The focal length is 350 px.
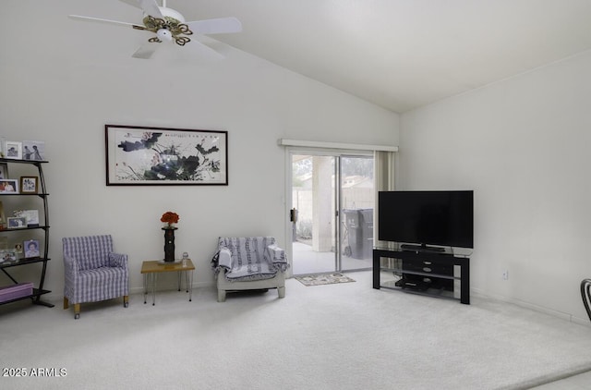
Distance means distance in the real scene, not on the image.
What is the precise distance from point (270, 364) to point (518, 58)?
3.89 m

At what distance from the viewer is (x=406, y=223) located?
15.7 ft

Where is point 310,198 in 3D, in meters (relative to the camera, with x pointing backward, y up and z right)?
(-5.56, -0.05, 0.24)

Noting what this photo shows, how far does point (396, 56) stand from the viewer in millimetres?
4195

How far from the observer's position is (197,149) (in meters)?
4.84

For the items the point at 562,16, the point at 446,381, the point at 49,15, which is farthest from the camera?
the point at 49,15

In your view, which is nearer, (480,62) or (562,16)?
(562,16)

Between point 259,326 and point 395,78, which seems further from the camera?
point 395,78

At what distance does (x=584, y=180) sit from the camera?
134 inches

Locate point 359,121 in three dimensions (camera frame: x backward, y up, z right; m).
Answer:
(-5.77, 1.21, 1.06)

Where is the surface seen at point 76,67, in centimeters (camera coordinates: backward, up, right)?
(-432, 157, -272)

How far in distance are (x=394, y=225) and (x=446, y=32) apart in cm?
248

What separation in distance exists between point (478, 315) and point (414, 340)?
1.10m

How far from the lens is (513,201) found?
13.4 feet

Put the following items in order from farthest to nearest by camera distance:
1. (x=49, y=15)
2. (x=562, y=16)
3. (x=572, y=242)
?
1. (x=49, y=15)
2. (x=572, y=242)
3. (x=562, y=16)

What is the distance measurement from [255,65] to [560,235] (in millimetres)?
4367

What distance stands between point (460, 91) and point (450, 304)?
2.77m

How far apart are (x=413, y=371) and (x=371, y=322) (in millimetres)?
960

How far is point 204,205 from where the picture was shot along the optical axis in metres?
4.90

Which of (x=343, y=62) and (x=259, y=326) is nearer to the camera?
(x=259, y=326)

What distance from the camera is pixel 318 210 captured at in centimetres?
561

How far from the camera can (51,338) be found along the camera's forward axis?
3.13 metres

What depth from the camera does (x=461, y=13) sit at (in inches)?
126
